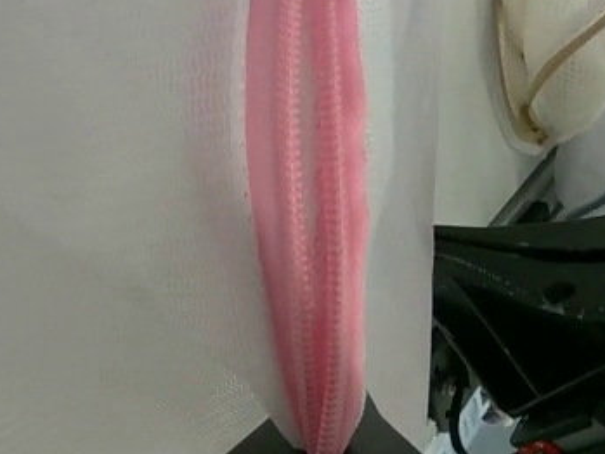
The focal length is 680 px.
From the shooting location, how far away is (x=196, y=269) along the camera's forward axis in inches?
10.71

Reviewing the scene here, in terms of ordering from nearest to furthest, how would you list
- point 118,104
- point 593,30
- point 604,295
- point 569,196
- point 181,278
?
point 604,295 → point 118,104 → point 181,278 → point 593,30 → point 569,196

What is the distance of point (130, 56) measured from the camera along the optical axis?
243 mm

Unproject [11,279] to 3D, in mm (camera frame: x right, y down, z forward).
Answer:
(-92, 17, 217)

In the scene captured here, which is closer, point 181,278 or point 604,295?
point 604,295

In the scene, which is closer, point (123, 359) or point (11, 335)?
point (11, 335)

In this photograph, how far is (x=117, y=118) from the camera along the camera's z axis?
240 mm

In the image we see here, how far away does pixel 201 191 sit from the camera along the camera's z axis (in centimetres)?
27.0

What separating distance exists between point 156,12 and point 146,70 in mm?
21

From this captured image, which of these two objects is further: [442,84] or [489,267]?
[442,84]

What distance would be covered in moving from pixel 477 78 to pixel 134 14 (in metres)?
0.261

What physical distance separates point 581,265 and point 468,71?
0.262m

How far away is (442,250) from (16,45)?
14.8 cm

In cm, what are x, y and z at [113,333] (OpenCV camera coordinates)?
(-6.8, 3.9, 24.6)

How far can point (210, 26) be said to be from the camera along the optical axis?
26.6 centimetres

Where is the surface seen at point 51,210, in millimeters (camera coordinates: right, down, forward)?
(-82, -5, 226)

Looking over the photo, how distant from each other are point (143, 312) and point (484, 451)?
34.8 centimetres

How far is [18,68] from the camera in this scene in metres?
0.215

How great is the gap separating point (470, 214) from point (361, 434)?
0.374m

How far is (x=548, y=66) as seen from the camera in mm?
419

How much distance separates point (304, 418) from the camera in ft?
0.334

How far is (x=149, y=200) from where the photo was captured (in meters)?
0.253

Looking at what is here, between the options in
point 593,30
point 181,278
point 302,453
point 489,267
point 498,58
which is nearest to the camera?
point 302,453
